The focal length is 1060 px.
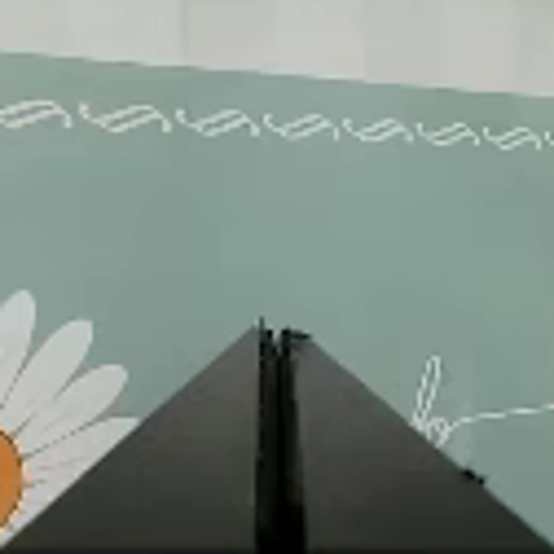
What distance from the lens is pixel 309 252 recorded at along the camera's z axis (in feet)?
1.279

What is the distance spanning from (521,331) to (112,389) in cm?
18.4

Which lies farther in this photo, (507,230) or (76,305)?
(507,230)

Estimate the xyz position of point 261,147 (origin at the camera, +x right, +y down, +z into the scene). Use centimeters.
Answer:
(-0.6, -4.7, 37.9)

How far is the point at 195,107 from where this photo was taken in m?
0.366

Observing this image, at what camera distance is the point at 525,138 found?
0.447 meters

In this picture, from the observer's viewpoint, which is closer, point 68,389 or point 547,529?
point 68,389

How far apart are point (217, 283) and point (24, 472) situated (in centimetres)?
9.0

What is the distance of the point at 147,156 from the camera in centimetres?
35.6

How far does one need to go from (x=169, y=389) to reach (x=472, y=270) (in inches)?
5.59

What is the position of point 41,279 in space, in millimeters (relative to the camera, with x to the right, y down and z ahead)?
(-74, 1, 337)

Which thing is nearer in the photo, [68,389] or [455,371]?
[68,389]

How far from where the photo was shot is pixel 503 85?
44.1 cm

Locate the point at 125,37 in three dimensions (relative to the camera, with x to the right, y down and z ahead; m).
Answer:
(-0.051, -0.081, 0.351)

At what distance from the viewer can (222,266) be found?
14.59 inches

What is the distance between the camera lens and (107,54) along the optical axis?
34.8 cm

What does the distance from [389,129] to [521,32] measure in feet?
0.282

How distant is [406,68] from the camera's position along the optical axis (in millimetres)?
414

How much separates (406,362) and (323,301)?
0.046m

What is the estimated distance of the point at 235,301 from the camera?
373mm

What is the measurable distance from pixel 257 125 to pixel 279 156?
14 millimetres
